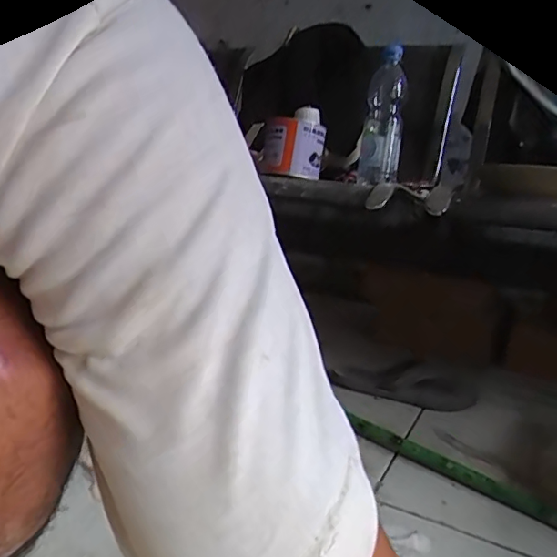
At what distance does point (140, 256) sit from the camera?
0.159 m

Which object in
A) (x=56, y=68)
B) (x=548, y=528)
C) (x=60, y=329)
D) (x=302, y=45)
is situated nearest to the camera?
(x=56, y=68)

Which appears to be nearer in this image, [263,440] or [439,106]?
[263,440]

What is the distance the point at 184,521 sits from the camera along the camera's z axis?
6.38 inches

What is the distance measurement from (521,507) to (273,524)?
1.949ft

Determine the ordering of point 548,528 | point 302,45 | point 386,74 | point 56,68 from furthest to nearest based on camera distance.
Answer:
point 302,45 > point 386,74 > point 548,528 > point 56,68

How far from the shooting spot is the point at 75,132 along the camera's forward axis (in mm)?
151

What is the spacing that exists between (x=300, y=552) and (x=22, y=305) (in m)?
0.129

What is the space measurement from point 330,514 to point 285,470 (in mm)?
22

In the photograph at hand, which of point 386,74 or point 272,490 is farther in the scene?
point 386,74

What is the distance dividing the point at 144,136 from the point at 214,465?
0.339 feet

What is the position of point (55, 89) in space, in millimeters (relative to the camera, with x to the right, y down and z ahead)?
(-65, -55, 151)

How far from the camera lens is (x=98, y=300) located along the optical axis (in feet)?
0.531

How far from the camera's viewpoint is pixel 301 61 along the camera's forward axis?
3.911 feet

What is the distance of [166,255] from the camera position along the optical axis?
162 millimetres

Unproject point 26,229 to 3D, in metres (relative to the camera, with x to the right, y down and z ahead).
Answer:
(-0.076, -0.015, 0.156)

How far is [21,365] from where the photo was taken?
0.178m

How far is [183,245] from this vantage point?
0.164 metres

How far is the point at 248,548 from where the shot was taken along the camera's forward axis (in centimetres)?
16.1

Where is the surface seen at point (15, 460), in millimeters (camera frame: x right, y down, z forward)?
(-89, 61, 175)

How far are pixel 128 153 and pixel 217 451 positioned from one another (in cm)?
9.6

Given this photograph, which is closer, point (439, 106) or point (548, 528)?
point (548, 528)

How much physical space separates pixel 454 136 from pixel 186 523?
1659mm
